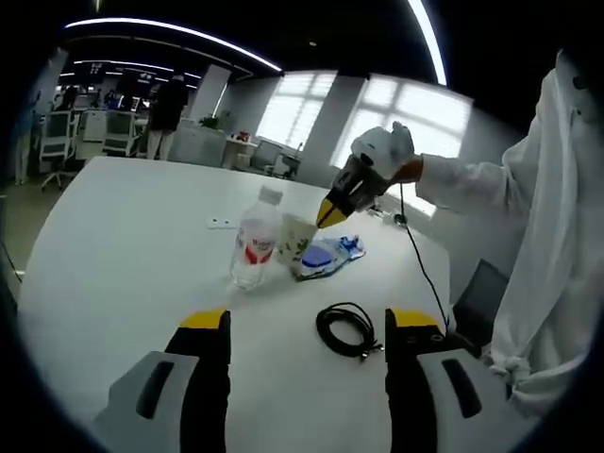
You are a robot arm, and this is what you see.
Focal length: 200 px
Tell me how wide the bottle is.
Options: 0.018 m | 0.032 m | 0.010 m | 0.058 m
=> 0.058 m
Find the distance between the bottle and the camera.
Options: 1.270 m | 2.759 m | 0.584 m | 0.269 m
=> 0.269 m
